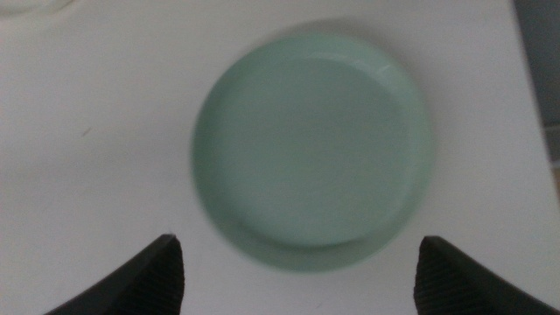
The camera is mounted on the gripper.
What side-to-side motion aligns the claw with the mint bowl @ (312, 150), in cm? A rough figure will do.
Roughly 2 centimetres to the right for the mint bowl @ (312, 150).
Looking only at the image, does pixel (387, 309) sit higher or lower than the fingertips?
Pixel (387, 309) is lower in the image.
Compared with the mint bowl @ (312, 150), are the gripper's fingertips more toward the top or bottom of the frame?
The gripper's fingertips are closer to the bottom edge than the mint bowl @ (312, 150).
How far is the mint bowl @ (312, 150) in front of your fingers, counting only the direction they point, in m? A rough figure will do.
0.20 metres from the fingertips.
